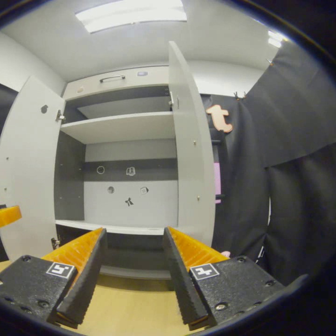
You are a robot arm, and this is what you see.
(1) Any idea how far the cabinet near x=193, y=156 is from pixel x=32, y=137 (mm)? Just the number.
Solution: 525
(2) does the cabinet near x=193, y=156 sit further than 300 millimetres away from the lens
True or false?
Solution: False
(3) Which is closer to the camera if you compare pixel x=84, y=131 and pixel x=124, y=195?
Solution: pixel x=84, y=131
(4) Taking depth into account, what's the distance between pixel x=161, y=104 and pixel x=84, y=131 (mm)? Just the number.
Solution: 391
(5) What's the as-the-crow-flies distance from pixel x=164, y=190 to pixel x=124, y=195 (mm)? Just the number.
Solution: 215
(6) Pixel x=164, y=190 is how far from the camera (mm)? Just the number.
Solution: 771
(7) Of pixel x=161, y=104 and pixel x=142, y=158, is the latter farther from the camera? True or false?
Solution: True
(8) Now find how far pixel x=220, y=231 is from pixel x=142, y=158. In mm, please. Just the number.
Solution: 781
